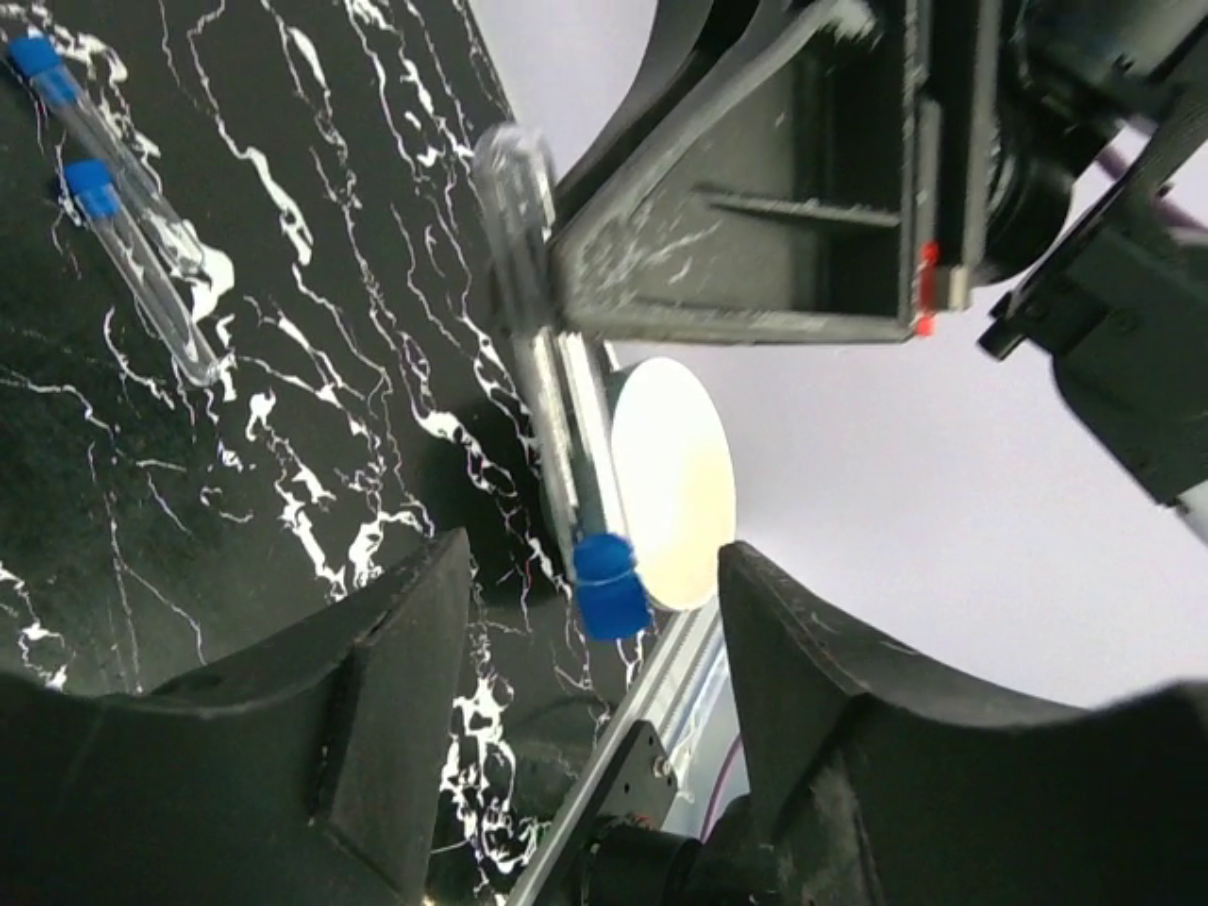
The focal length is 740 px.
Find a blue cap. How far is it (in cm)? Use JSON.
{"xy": [610, 593], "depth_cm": 13.0}
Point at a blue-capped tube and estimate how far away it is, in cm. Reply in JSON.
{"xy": [89, 184], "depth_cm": 25.4}
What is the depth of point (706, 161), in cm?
12.8
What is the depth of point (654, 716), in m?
0.529
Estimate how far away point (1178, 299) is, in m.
0.182
